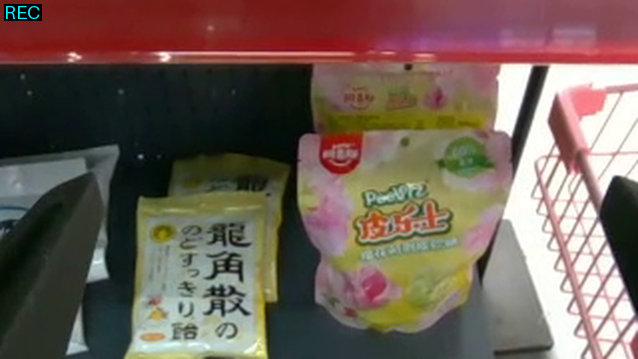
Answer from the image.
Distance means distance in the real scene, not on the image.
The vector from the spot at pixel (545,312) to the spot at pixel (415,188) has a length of 77.4 cm.
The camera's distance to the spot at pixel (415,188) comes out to 55.0 cm.
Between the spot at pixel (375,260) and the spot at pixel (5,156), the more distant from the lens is the spot at pixel (5,156).
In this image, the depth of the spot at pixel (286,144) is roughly 72.5 cm.
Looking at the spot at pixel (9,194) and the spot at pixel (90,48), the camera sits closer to the spot at pixel (90,48).
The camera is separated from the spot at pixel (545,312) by 120.7 cm.
